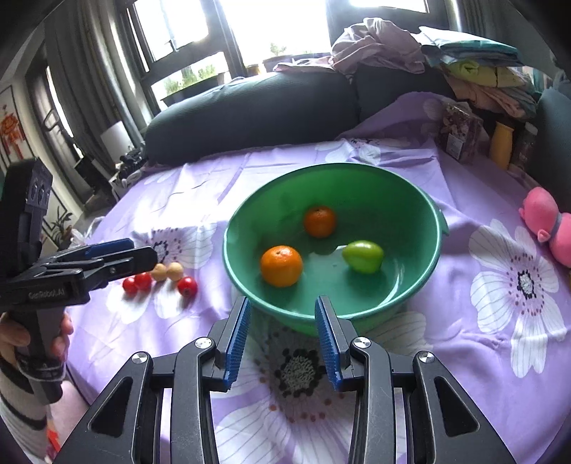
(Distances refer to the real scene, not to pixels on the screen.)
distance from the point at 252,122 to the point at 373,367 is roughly 62 centimeters
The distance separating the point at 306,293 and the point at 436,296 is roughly 14 centimeters.
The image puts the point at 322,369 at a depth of 17 centimeters.
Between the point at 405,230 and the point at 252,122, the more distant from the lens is the point at 252,122.
